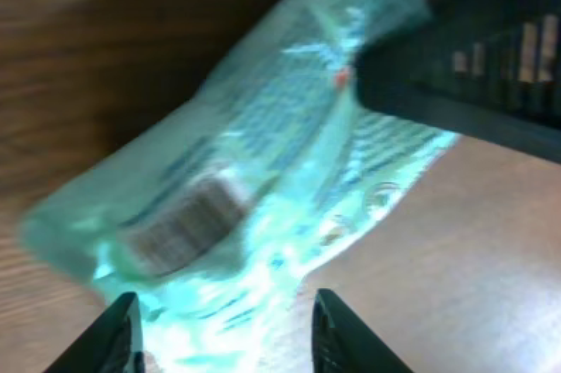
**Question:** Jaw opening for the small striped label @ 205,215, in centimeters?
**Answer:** ~1.3 cm

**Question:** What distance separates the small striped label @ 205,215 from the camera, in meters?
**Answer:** ~0.102 m

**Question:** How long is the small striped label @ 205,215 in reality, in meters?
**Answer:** ~0.026 m

